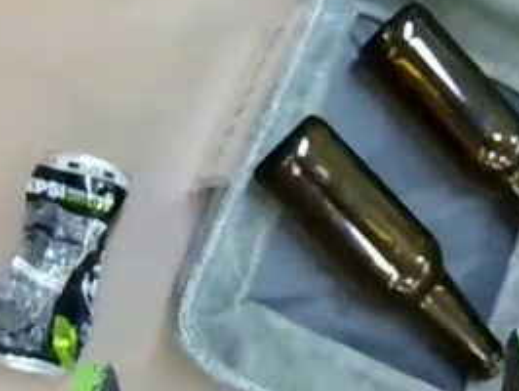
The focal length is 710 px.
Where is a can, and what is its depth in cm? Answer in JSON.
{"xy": [34, 317], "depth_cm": 38.6}
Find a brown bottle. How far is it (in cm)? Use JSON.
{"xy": [328, 186], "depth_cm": 39.0}
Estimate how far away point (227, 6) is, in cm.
46.5
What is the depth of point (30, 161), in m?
0.442
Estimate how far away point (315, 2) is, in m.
0.380
